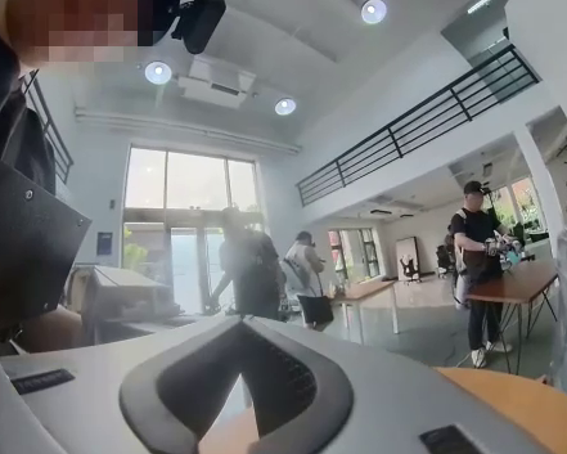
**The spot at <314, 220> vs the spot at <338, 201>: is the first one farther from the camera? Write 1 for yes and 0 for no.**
1

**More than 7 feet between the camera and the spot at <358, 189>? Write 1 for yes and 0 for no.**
1

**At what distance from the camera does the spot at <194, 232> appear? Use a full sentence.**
The depth of the spot at <194, 232> is 16.3 feet.

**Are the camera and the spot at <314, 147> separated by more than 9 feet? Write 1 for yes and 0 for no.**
1

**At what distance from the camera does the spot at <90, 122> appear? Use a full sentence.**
From the viewpoint of this photo, the spot at <90, 122> is 10.3 feet away.

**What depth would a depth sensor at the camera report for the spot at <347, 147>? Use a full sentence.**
In camera coordinates, the spot at <347, 147> has a depth of 18.0 feet.

